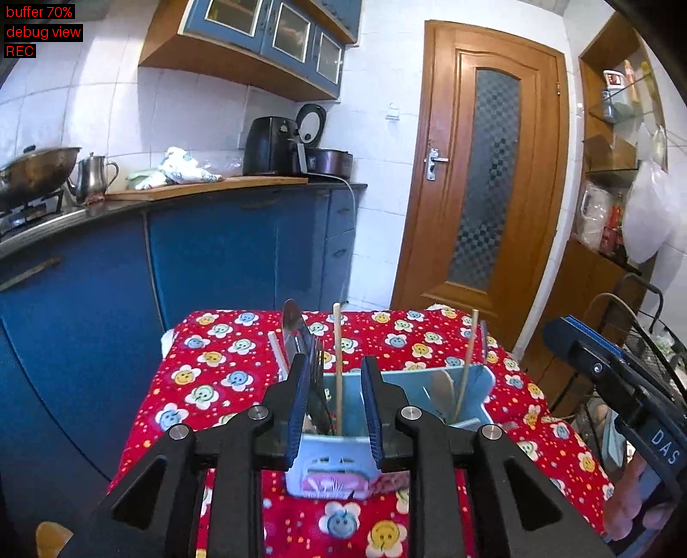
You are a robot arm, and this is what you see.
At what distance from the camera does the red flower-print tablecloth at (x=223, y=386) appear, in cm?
~29.6 cm

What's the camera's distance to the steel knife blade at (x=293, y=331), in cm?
~17.7 cm

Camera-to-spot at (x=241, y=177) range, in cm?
~72.4 cm

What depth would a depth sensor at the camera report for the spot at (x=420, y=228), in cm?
~138.5 cm

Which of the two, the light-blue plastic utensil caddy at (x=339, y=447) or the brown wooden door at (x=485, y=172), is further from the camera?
the brown wooden door

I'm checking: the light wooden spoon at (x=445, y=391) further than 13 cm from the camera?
yes

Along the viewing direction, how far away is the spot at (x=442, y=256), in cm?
~139.4 cm

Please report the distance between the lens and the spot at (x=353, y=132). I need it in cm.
~134.9 cm

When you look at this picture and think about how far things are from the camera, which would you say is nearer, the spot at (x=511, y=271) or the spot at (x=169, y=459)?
the spot at (x=169, y=459)

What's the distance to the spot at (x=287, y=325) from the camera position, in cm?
~17.7 cm

